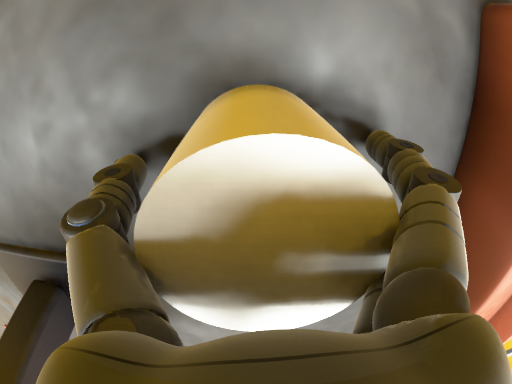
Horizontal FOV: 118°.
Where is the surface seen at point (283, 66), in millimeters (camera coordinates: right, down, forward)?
(16, -75, 135)

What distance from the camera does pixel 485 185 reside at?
136mm

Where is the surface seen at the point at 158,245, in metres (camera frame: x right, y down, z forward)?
(-0.030, 0.017, 0.072)

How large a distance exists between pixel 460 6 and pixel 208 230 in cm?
22.6

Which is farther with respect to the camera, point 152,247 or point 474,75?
point 474,75

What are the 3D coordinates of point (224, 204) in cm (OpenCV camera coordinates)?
(-0.8, 0.3, 6.5)

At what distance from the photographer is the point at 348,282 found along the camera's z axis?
85 mm

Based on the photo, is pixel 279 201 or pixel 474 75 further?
pixel 474 75

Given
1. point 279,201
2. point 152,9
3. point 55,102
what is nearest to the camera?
point 279,201

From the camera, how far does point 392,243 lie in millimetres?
76

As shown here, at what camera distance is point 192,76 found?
0.447 feet

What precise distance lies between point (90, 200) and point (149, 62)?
0.305 ft

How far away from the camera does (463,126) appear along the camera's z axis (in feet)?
0.505

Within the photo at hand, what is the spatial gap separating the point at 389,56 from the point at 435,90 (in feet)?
0.159

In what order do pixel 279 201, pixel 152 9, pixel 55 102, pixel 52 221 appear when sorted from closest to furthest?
pixel 279 201
pixel 152 9
pixel 55 102
pixel 52 221

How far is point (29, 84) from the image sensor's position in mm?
123

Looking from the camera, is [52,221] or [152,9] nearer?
[152,9]

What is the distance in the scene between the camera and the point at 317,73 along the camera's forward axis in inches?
5.43

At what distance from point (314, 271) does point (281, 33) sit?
0.128m

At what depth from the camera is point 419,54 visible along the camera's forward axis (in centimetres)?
12.8

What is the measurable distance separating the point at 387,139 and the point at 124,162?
156mm

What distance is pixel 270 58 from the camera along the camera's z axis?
133mm

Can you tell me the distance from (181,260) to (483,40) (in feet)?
0.803
